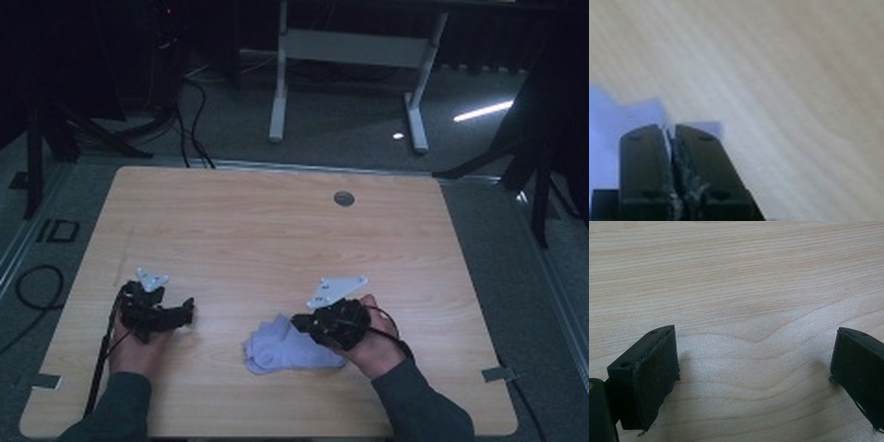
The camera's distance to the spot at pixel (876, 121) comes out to two hundred thirty-one millimetres.
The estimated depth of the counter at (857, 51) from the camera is two hundred fifty-one millimetres.
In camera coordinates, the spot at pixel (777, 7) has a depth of two hundred fifty-seven millimetres.
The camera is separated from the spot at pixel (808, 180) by two hundred eight millimetres.
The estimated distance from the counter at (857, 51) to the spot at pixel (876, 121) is forty millimetres.
